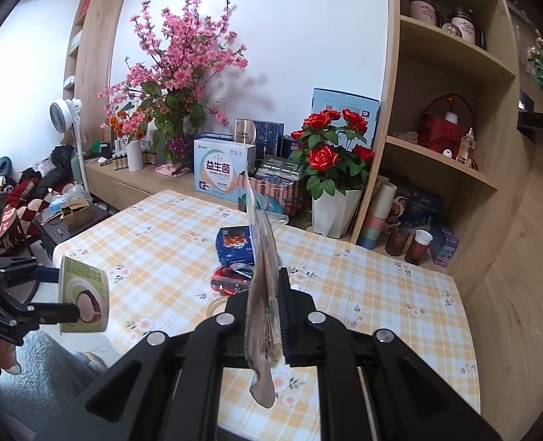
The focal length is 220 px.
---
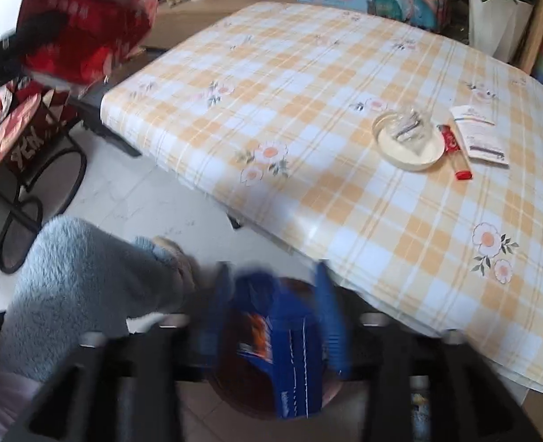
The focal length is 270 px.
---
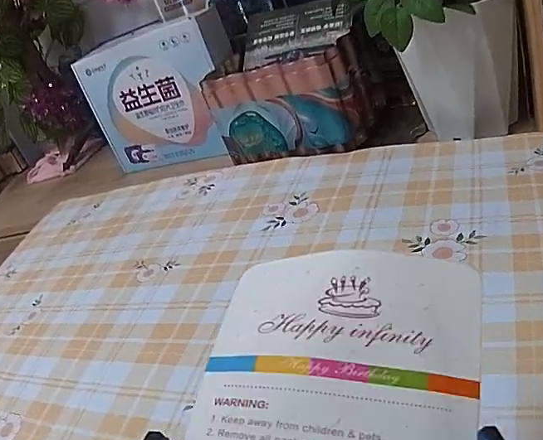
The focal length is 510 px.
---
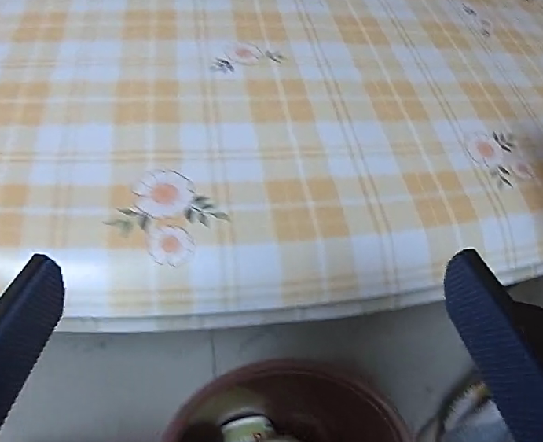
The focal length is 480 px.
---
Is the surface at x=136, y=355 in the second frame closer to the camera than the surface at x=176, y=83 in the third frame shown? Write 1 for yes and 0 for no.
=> 1
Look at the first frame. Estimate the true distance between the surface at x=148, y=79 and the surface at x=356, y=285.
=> roughly 118.9 centimeters
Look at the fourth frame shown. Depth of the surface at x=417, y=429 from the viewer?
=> roughly 73.1 centimeters
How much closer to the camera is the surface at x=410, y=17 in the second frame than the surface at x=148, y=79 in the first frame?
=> 32.0 centimeters
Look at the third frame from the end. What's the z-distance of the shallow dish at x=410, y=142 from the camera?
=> roughly 29.3 centimeters
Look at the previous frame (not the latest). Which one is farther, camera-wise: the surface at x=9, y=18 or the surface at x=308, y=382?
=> the surface at x=9, y=18
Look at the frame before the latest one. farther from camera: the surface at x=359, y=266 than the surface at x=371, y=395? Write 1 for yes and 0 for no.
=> 1
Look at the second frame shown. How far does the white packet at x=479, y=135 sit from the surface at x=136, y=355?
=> roughly 39.5 centimeters
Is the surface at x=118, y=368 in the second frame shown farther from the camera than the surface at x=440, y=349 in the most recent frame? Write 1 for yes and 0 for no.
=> 0
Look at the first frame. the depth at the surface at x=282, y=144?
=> roughly 90.7 centimeters
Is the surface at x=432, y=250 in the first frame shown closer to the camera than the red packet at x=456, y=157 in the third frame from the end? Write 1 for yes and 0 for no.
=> 0
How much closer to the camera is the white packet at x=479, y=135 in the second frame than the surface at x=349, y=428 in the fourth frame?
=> 29.7 centimeters
